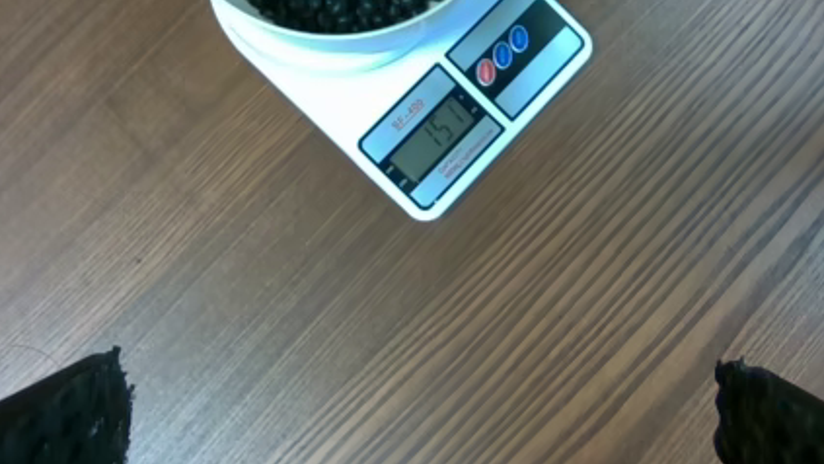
Projected onto the approach axis, the distance from the fingertips to the scale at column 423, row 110 comes to 0.27 m.
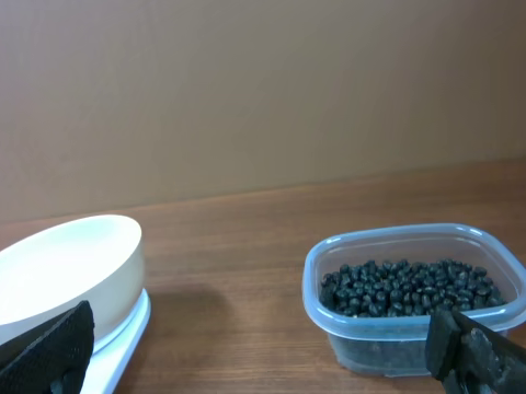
Projected onto the approach axis, the distance from the fingertips to the bowl at column 76, row 263 comes to 0.26 m.
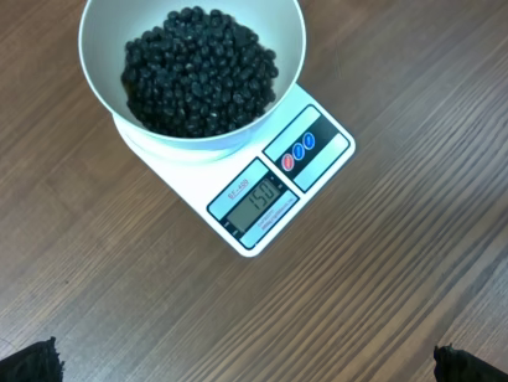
Projected onto the approach axis, the distance from the fingertips to the bowl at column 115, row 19 comes to 0.29 m.
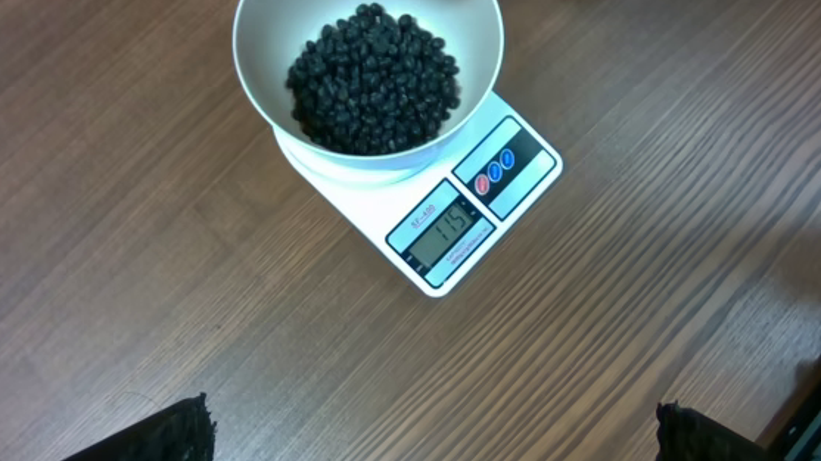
Projected onto the approach axis, the distance from the fingertips to the bowl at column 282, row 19 comes to 0.29 m.
